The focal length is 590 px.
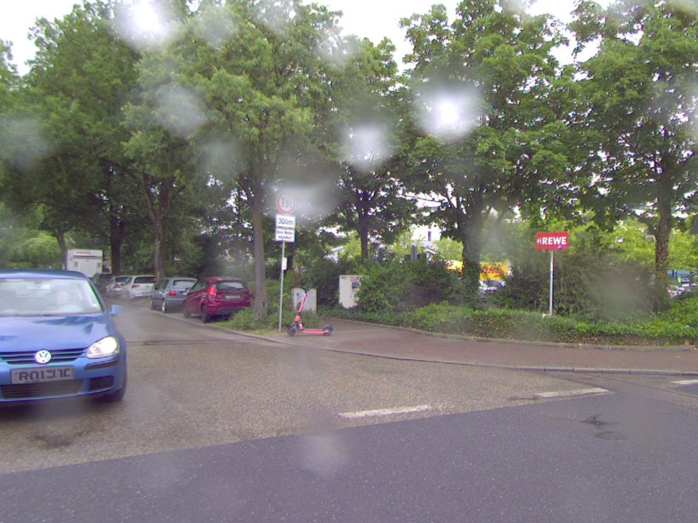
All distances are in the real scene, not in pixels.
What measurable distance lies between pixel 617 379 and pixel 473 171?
984cm

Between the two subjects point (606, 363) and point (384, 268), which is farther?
point (384, 268)

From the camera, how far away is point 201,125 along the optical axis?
13.4 metres

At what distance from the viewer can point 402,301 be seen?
56.3ft

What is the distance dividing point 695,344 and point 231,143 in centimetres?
1141

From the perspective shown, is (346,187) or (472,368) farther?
(346,187)

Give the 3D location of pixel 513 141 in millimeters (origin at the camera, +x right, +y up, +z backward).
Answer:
(4359, 3046, -15581)

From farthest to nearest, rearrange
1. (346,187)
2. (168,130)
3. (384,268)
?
(346,187)
(384,268)
(168,130)

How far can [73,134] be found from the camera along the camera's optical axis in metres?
23.9

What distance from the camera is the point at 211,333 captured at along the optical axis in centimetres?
1359

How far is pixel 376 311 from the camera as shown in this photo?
17170mm

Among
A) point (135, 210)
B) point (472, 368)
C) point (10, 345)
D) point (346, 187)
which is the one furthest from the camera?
point (135, 210)

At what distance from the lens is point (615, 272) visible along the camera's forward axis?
14.3 metres

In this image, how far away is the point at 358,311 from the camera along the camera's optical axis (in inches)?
713

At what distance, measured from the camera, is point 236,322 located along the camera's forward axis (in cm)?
1596

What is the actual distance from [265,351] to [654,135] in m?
11.0

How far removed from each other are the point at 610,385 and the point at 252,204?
437 inches

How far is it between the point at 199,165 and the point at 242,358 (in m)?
6.45

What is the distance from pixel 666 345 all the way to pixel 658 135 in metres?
5.29

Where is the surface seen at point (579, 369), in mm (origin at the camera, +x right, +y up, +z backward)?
(3766, -1703, -9549)

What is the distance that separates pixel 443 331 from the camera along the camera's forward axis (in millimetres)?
14303

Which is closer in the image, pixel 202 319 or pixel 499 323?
pixel 499 323

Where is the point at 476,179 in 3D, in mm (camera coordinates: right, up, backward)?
(3890, 2402, -17917)
